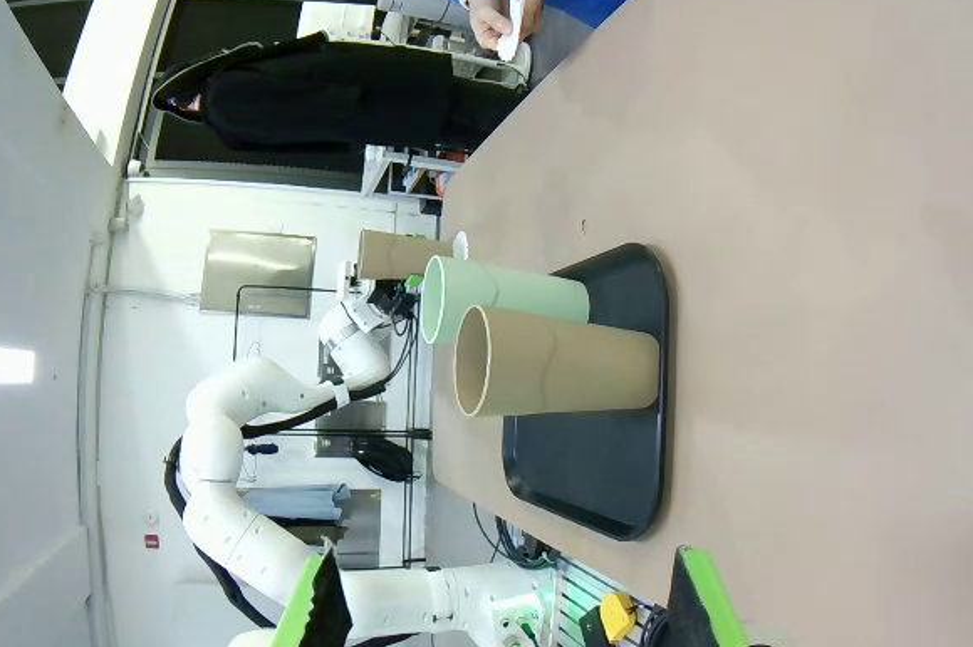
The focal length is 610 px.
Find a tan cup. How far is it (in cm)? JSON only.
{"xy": [519, 362], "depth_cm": 43.1}
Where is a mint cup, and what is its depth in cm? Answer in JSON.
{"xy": [455, 284], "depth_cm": 54.4}
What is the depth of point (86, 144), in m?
2.871
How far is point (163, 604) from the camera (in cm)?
381.4
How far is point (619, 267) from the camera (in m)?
0.552
